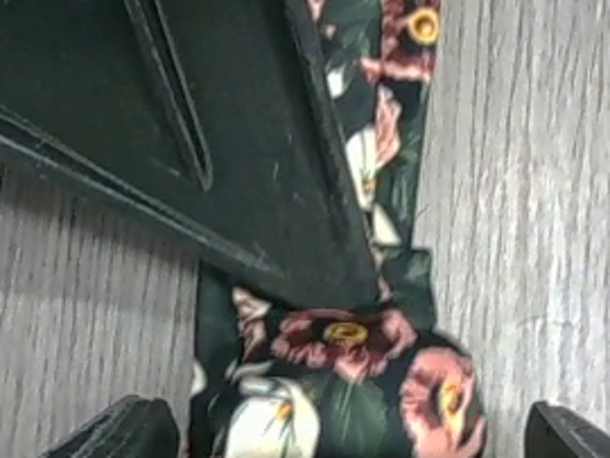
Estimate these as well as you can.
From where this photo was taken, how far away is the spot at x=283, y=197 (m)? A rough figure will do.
I'd estimate 0.15 meters.

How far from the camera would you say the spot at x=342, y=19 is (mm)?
It's 182 millimeters away.

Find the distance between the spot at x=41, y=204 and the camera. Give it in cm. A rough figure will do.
It's roughly 17 centimeters from the lens.

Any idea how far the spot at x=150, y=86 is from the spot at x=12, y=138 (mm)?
About 22 millimeters apart.

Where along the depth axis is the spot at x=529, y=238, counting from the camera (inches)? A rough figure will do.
I'd say 7 inches.

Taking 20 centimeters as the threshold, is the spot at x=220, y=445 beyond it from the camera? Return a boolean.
false

